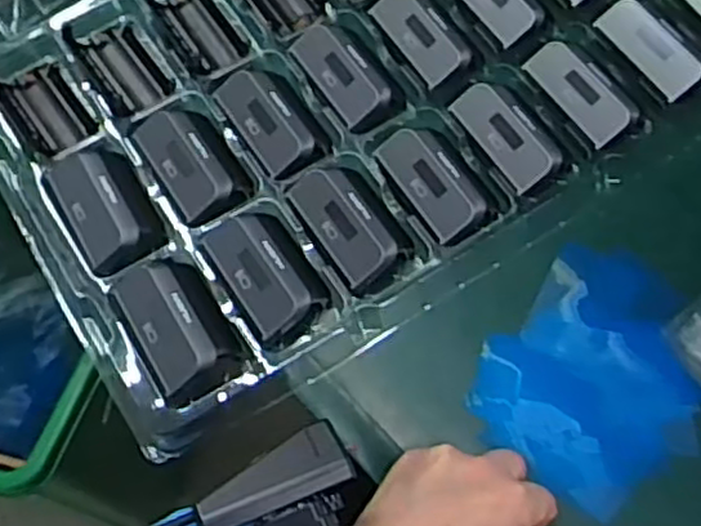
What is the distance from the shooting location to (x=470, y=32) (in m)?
0.555

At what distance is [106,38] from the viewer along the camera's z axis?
0.562 m

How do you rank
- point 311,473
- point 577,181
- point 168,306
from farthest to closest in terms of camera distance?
point 577,181 → point 168,306 → point 311,473

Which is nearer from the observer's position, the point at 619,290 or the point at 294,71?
the point at 619,290

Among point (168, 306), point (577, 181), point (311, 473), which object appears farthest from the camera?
point (577, 181)

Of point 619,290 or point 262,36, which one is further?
point 262,36

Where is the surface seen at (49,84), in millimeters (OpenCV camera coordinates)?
(-198, -117, 547)

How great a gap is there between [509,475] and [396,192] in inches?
7.16

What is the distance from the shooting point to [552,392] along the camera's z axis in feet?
1.549

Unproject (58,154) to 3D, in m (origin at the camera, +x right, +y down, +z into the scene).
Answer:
(-0.182, -0.068, 0.520)

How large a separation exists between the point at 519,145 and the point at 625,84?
0.092 metres

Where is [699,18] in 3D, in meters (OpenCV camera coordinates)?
(0.228, -0.160, 0.546)

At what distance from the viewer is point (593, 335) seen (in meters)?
0.479

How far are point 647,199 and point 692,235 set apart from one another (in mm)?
35

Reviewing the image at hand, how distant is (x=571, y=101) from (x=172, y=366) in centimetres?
28.9

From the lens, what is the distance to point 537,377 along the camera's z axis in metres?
0.477

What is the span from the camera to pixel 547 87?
52.8 centimetres

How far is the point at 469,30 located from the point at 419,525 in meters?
0.331

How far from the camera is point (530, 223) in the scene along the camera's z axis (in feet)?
1.660

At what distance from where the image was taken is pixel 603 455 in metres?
0.458

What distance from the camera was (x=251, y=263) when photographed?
471 mm

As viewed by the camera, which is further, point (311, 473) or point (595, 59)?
point (595, 59)

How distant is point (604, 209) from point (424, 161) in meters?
0.115
